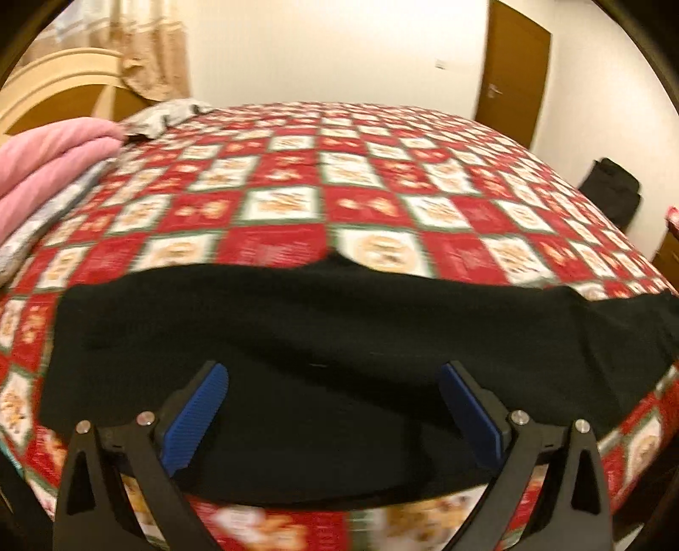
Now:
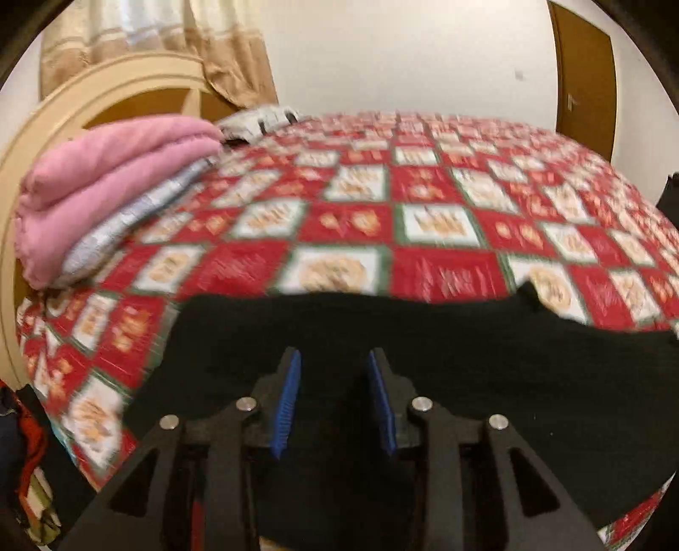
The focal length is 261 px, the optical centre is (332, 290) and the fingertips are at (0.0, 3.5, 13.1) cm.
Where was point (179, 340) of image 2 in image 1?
[61, 327]
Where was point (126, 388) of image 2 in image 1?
[32, 373]
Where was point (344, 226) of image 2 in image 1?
[195, 214]
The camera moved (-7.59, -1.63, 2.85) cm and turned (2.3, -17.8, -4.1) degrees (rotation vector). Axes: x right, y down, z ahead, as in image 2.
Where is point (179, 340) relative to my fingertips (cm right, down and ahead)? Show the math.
In image 1: (61, 327)
Lens distortion: too large to triangulate
Depth by eye ≈ 15.1 cm
Right of the camera ≈ -10.2 cm
Down from the camera ≈ 3.4 cm
From the fingertips = (right, down, depth) - fingertips = (-10.2, 3.4, 15.1) - (0.0, 3.5, 13.1) = (-10.2, -0.1, 2.0) cm
Is that point where the fingertips would close? no
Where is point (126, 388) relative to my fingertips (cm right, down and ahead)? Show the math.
In image 1: (32, 373)
Lens distortion: too large to triangulate
Depth by eye ≈ 15.8 cm
Right of the camera ≈ -17.5 cm
Down from the camera ≈ 8.4 cm
From the fingertips = (right, down, depth) - fingertips = (-17.5, 8.4, 15.8) - (0.0, 3.5, 13.1) = (-17.5, 4.9, 2.7) cm
Is that point where the fingertips would close? no
